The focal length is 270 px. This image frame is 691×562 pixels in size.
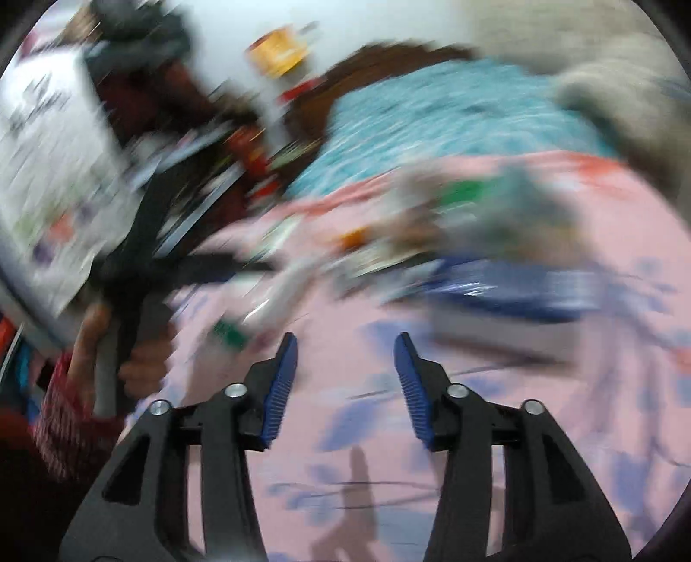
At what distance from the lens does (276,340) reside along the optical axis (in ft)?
0.866

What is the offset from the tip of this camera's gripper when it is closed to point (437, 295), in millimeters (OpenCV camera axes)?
(59, -26, 36)

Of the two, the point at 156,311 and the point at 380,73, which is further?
the point at 380,73

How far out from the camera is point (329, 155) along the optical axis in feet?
2.840

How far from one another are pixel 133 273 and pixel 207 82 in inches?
99.52

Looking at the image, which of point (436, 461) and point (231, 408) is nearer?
point (231, 408)

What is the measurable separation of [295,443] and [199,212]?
4.982 feet

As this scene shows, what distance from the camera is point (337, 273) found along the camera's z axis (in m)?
0.289

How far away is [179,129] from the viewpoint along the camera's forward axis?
130.2cm

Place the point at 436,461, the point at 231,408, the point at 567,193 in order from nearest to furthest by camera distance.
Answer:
the point at 231,408 → the point at 436,461 → the point at 567,193

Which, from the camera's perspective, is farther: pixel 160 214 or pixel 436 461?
pixel 160 214

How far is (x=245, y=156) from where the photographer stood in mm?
1758

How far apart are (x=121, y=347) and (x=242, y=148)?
196.1 cm

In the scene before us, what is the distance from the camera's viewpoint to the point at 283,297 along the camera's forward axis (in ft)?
0.925

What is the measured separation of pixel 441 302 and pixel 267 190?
2000 millimetres

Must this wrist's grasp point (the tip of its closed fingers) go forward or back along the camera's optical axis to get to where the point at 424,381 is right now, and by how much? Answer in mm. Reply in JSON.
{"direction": "back", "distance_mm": 47}

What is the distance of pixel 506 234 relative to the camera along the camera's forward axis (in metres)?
0.175

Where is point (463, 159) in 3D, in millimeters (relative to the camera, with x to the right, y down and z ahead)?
(225, -226, 437)

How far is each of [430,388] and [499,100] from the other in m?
1.176

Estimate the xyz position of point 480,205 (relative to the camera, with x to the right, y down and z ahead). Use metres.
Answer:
(0.104, -0.056, 0.183)

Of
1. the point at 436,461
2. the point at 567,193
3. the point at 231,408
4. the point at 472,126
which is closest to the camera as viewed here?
the point at 231,408

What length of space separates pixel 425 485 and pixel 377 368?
0.098 meters

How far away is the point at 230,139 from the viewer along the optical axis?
5.460 ft

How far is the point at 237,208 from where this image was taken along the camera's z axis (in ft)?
6.256

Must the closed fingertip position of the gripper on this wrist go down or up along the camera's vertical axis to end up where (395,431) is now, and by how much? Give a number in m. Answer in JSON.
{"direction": "down", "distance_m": 0.063}

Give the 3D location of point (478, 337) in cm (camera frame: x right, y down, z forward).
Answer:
(9.2, 4.1, 16.5)

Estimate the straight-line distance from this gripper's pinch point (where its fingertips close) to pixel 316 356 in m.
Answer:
0.108
